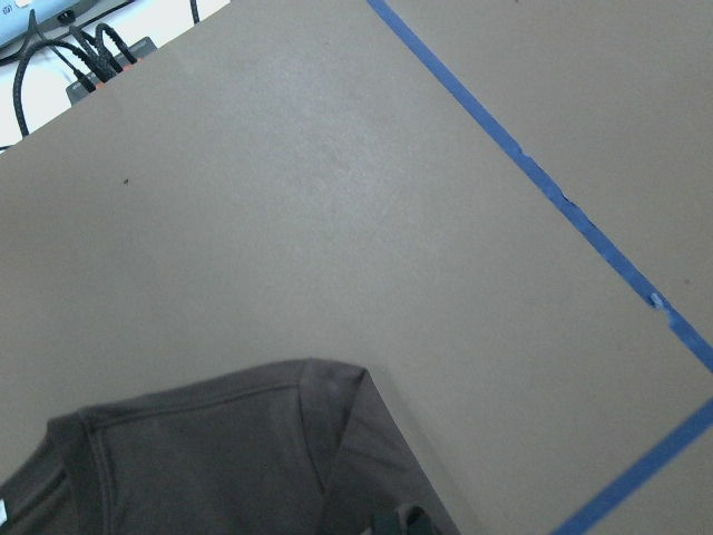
Measured in 3D, the distance from pixel (x=89, y=341) to pixel (x=145, y=263) is 2.3 in.
Pixel (x=207, y=159) lies at roughly 13.7 in from the camera.
Pixel (x=655, y=104) is at a depth of 12.9 in.
Measured from the camera, pixel (x=60, y=463) is 11.8 in away.
The depth at pixel (x=89, y=341) is 12.6 in.
